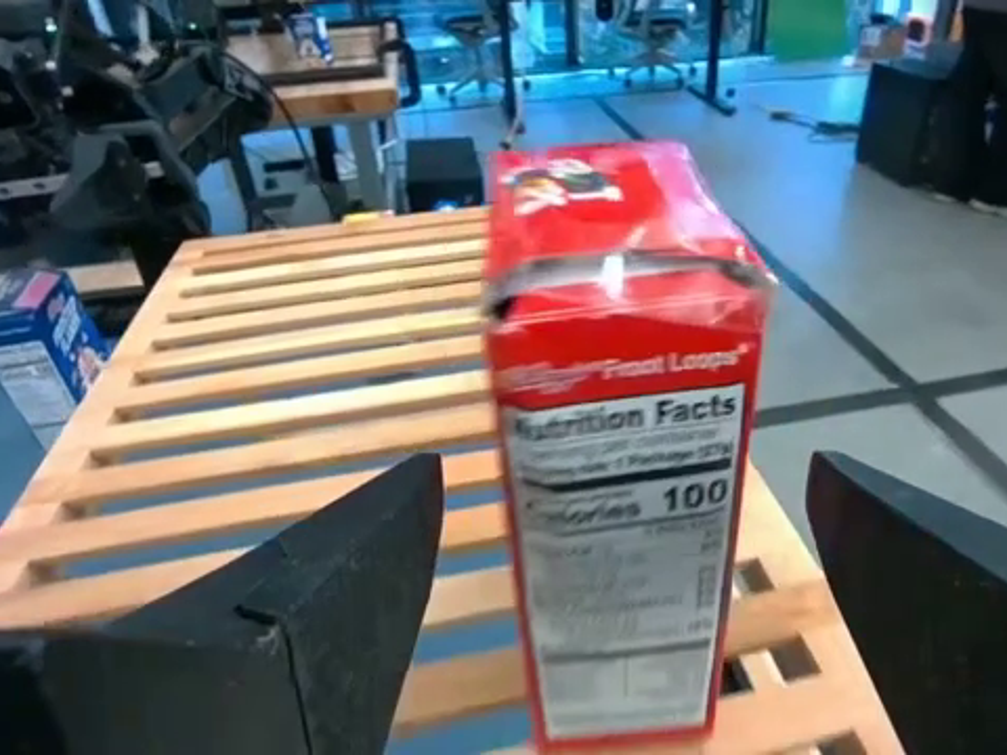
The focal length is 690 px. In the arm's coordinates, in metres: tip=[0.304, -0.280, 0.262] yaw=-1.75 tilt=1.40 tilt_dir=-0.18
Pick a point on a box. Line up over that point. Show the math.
Box: at (624, 422)
Where the gripper would land: (641, 488)
Gap right in the image ≈ -0.004 m
Gap up in the image ≈ -0.006 m, after correcting for the viewing angle (in raw pixels, the point is above the landing spot)
Image right, in the arm's axes = (cos(yaw), sin(yaw)) = (cos(-1.75), sin(-1.75)) = (-0.178, -0.984)
Image up, in the arm's axes = (-sin(yaw), cos(yaw)) = (0.984, -0.178)
Move = gap right × image right + gap up × image up = -0.004 × (-0.178, -0.984) + (-0.006) × (0.984, -0.178) = (-0.005, 0.005) m
Target = tip + move = (0.304, -0.280) + (-0.005, 0.005) = (0.299, -0.275) m
Length of the move = √((-0.005)² + 0.005²) = 0.007 m
Lined up already (within 0.02 m)? 0.007 < 0.02, so yes
